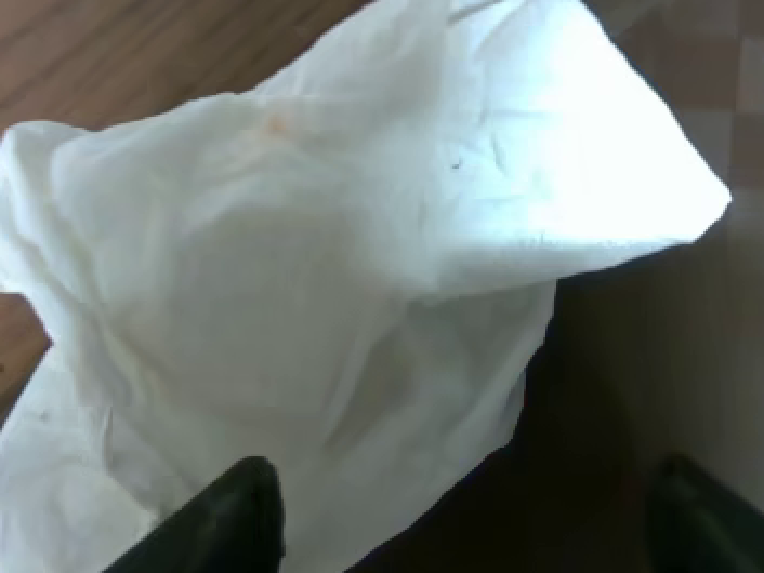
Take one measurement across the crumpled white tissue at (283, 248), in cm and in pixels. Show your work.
Real span ≈ 6.4 cm
Opposite edges: (221, 93), (398, 532)
Apparent span = √((398 - 221)² + (532 - 93)²) = 473 px
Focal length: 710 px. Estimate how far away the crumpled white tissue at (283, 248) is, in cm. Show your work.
Distance = focal length · real span / apparent span = 710 · 6.4 / 473 = 9.6 cm
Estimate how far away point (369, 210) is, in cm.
9.5
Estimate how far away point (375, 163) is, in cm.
9.6
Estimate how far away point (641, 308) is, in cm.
11.0
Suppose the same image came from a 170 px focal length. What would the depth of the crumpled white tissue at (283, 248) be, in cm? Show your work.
Distance = focal length · real span / apparent span = 170 · 6.4 / 473 = 2.3 cm
